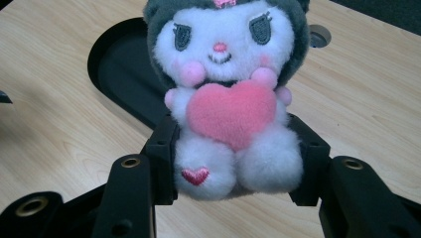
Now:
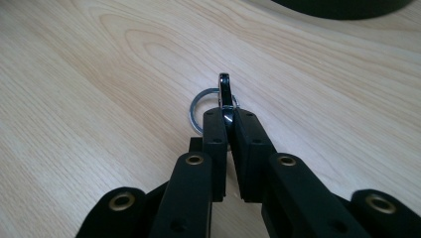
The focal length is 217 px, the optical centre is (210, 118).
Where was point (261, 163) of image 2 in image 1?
on the gripper
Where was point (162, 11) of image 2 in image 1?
[116, 156]
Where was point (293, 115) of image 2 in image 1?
[177, 224]
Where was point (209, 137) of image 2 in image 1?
on the gripper
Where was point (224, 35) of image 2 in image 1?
hidden
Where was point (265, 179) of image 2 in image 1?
on the gripper
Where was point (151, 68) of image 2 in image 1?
hidden
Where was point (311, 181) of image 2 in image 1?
on the gripper
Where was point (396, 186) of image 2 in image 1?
out of view
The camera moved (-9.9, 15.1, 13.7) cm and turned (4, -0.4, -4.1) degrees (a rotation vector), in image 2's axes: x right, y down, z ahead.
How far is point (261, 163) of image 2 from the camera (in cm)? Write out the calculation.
Same point in image 1: it moves with the camera, so can't triangulate
Estimated depth ≈ 7.3 cm
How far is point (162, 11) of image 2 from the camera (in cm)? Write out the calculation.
Same point in image 1: (116, 156)
Lens distortion: small
Corrected for the turn = (116, 156) rotated by (-4, 0.4, 4.1) degrees = (113, 165)
Shift in y = 165 − 11 = 154 px
Pixels from centre = 165 − 118 = 47 px
Depth = (focal length × move down − pixels from centre × move ahead) / shift = (217 × 15.1 − 47 × 13.7) / 154 = (3276.7 − 643.9) / 154 = 2632.8 / 154 = 17.1 cm
